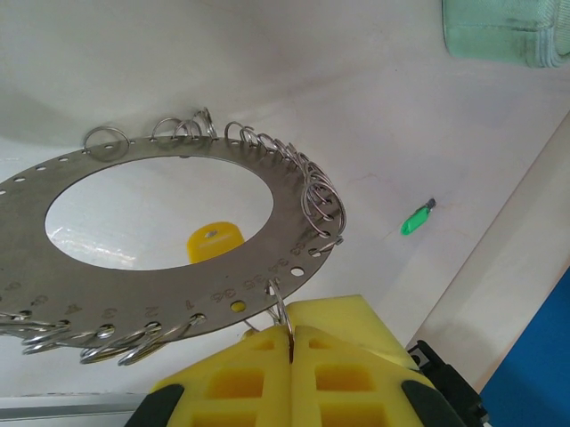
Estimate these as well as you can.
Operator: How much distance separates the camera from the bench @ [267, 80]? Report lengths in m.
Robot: 0.226 m
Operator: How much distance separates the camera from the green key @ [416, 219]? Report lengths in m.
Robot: 0.436 m
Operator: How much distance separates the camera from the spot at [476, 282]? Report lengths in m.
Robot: 0.683 m
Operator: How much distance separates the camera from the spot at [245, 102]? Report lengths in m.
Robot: 0.223 m
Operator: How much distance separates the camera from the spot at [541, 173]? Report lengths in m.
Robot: 0.689 m
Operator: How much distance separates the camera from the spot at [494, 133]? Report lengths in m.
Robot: 0.483 m
